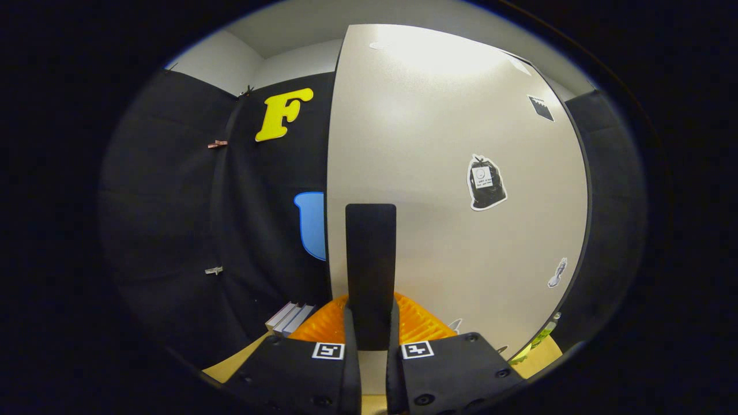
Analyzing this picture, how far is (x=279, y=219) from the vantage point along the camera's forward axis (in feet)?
2.381

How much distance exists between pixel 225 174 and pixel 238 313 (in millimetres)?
837

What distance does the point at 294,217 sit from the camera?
2.366 ft

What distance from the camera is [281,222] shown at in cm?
72.6

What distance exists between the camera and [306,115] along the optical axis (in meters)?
0.678

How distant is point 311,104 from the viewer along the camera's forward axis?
2.200 feet

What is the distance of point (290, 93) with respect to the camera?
0.664 m

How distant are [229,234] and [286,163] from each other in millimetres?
475

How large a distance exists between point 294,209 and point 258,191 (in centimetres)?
21.4

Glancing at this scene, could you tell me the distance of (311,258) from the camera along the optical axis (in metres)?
0.720

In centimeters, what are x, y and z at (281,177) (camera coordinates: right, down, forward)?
(-38.7, -17.9, 71.3)

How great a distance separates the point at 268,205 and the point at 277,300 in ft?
1.667

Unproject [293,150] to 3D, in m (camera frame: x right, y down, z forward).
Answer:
(-0.332, -0.308, 0.699)

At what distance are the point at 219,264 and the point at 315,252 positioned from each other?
0.542 metres

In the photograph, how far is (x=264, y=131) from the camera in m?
0.697

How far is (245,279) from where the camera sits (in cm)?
71.7

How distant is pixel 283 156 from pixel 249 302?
0.842 meters

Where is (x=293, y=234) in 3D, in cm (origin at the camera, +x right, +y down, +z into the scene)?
(-32.6, 9.3, 72.3)
